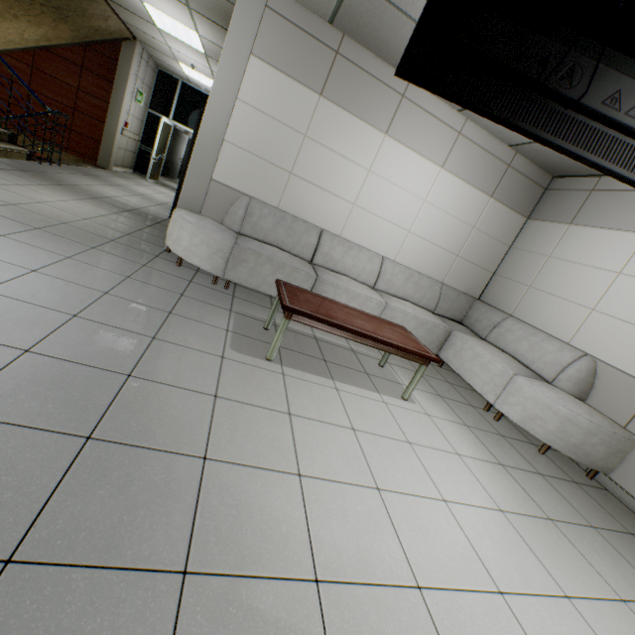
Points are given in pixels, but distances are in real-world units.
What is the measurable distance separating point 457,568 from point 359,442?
0.83 metres

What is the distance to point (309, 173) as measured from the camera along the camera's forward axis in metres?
4.38

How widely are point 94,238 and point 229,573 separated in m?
3.77

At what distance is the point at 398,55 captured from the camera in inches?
148

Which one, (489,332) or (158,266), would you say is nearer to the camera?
(158,266)

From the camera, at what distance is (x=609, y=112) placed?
153cm

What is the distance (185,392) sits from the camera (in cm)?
190

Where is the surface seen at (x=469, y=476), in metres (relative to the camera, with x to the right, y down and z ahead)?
(1.14, 1.19, 2.38)

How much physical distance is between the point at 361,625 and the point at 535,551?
143cm

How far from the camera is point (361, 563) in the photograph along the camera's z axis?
1384mm

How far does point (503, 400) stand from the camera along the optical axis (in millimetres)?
3631

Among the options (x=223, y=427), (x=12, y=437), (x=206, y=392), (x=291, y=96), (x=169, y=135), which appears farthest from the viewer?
(x=169, y=135)

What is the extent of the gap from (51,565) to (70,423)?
60 centimetres

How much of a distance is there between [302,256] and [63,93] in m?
8.75

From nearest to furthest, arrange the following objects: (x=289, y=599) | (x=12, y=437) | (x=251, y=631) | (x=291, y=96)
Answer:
(x=251, y=631)
(x=289, y=599)
(x=12, y=437)
(x=291, y=96)

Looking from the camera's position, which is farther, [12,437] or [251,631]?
[12,437]

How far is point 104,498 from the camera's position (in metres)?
1.19

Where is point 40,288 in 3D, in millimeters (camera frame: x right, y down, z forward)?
(-1967, -208, 2252)

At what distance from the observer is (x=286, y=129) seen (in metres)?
4.13

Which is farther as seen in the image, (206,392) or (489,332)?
(489,332)

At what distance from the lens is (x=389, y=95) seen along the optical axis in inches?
165

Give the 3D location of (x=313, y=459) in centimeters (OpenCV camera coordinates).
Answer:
(-3, 82, 184)

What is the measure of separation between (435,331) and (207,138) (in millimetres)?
4020
